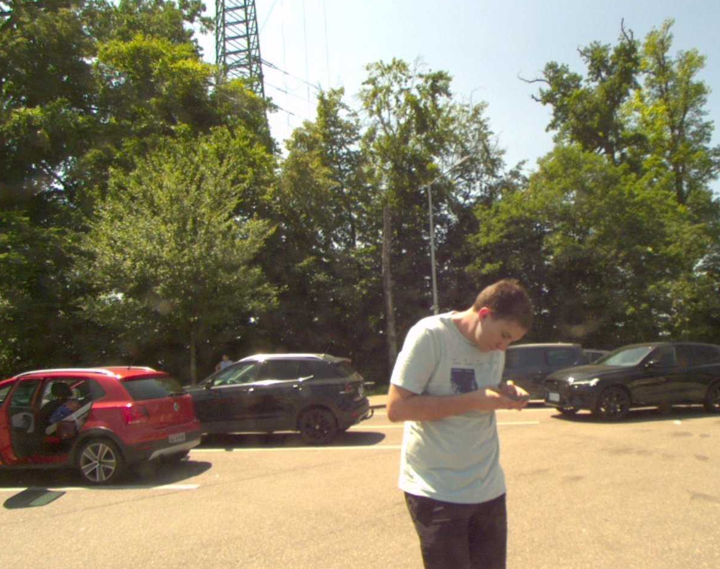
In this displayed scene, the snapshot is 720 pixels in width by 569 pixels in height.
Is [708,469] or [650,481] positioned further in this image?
[708,469]

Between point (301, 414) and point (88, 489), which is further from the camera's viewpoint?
point (301, 414)

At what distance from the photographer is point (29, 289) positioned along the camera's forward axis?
73.6 feet

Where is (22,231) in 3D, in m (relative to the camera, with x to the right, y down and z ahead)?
(-12.14, -1.75, 22.70)

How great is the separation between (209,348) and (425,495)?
21.7 meters

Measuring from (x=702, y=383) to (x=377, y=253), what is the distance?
19448 millimetres

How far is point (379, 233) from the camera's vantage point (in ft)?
99.8

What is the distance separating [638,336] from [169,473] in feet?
94.7

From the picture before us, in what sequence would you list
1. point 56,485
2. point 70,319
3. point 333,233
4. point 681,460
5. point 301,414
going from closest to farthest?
1. point 681,460
2. point 56,485
3. point 301,414
4. point 70,319
5. point 333,233

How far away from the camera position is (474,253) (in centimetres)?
2674

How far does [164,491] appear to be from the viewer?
7229 millimetres

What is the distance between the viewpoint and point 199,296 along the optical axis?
1658cm

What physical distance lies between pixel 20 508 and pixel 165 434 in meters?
1.73

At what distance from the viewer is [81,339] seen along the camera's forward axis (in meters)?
21.8

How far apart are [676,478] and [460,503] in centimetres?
588

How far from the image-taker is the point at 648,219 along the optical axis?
27636 mm

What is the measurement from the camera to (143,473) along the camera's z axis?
7.13 m

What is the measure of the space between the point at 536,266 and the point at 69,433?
2324 centimetres

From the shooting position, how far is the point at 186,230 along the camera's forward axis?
58.2 ft

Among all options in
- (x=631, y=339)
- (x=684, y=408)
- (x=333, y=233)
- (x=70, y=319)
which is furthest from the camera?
(x=631, y=339)

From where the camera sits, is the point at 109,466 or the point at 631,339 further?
the point at 631,339

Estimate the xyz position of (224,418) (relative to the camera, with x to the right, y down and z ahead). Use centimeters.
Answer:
(-227, 235, 975)

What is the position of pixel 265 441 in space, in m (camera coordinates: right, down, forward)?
(-1.80, 3.15, 11.01)
